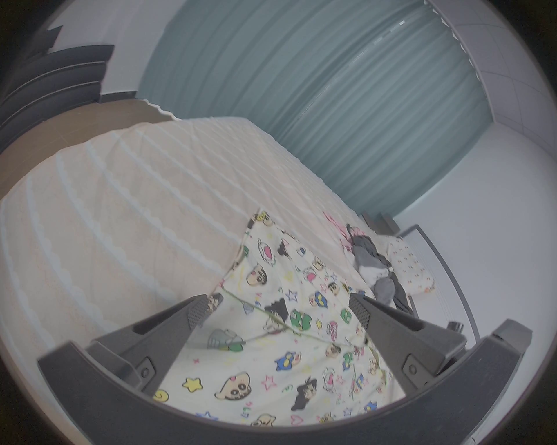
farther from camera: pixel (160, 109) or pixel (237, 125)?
Pixel (160, 109).
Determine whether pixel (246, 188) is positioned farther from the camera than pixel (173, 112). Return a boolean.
False
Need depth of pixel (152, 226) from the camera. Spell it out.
Nineteen centimetres.
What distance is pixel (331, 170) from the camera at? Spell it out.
One hundred forty centimetres.
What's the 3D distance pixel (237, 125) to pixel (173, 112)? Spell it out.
One hundred six centimetres.
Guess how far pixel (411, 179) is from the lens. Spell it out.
One hundred thirty-three centimetres.
